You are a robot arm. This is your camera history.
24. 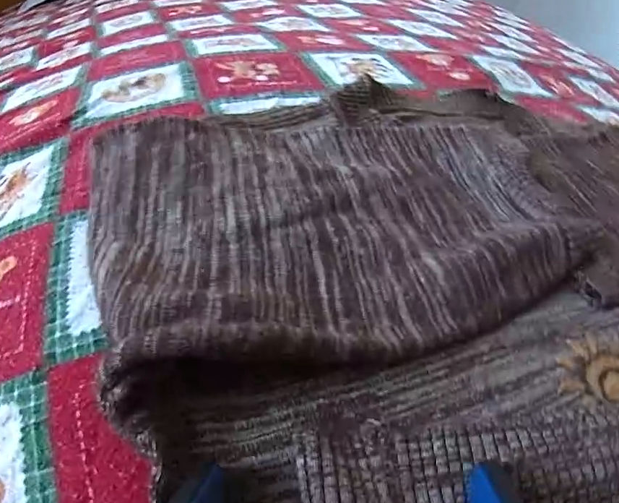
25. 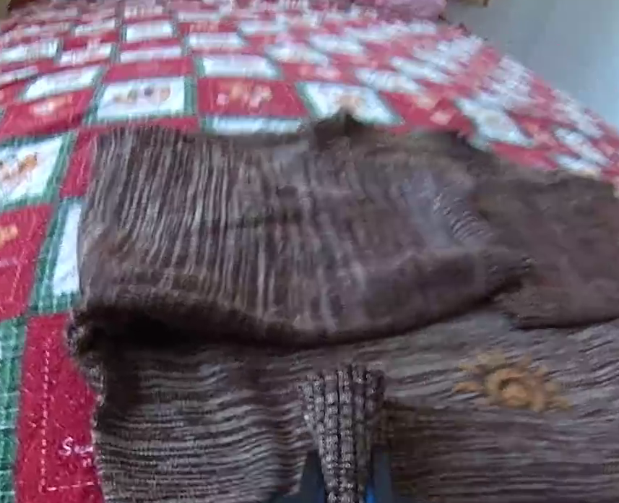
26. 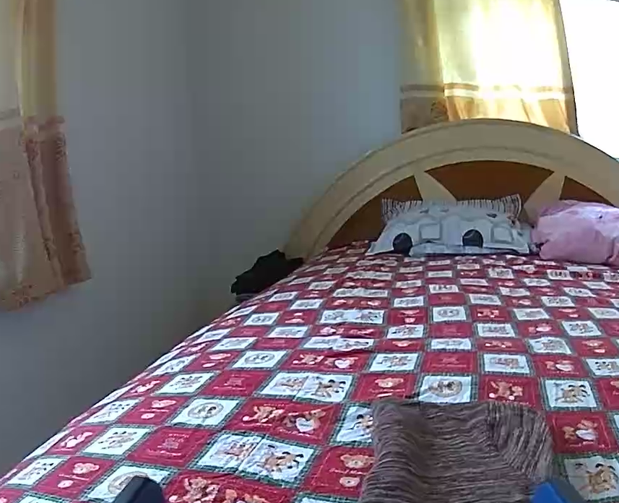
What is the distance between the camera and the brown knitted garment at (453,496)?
~35.1 centimeters
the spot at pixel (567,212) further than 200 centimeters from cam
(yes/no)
no
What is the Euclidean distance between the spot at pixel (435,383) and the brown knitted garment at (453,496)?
~26.9 centimeters
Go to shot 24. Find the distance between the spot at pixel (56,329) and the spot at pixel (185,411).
~7.2 centimeters
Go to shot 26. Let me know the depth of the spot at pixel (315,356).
~77.9 centimeters
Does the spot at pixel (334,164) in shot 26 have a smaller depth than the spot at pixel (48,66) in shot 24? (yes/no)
no
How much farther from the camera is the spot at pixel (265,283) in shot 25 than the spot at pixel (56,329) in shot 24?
4.2 centimeters
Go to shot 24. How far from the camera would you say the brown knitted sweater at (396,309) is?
~15.4 centimeters
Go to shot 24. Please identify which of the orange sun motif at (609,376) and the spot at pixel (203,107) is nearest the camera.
the orange sun motif at (609,376)
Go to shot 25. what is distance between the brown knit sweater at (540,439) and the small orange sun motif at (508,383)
~3.2 centimeters
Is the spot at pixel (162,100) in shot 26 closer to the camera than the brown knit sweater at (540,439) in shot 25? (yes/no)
no
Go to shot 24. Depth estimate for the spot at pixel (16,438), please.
~11.5 centimeters
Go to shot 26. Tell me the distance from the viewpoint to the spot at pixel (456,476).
~37.7 centimeters
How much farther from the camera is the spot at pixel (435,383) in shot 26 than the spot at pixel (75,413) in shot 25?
47.7 centimeters
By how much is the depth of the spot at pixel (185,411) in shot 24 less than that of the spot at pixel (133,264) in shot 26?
166.2 centimeters
